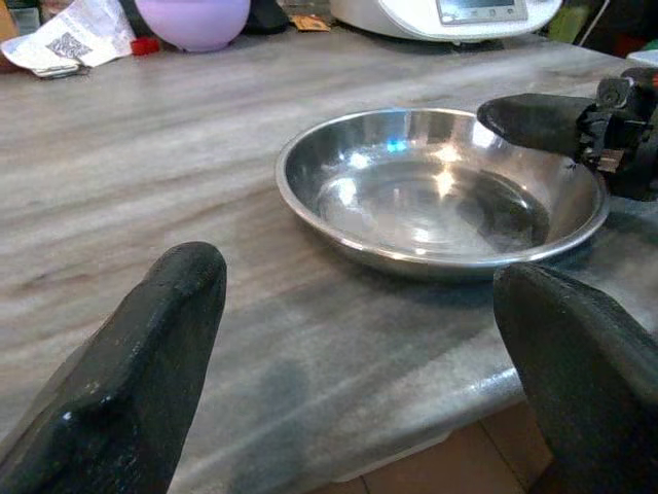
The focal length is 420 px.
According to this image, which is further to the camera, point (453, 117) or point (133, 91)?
point (133, 91)

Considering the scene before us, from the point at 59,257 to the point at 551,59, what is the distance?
52.4 cm

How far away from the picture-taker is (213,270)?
0.300ft

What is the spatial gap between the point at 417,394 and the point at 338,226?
10.0cm

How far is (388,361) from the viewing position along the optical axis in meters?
0.153

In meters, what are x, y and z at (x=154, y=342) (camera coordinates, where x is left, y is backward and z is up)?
(0.027, -0.063, -0.015)

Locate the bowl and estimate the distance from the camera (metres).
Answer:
[442,189], 0.245 metres

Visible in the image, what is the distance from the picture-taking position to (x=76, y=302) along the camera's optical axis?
177mm

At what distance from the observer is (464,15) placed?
487 millimetres

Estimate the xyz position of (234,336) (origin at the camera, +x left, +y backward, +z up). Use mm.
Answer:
(38, -162, -35)

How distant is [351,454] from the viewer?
129 millimetres

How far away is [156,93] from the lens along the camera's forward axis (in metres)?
0.396

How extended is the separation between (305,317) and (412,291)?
4.8cm

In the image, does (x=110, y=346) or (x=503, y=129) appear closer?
(x=110, y=346)

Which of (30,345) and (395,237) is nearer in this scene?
(30,345)

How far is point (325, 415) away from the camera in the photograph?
13.7cm

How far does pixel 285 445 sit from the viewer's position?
0.424 ft

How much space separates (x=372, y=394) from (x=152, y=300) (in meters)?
0.094
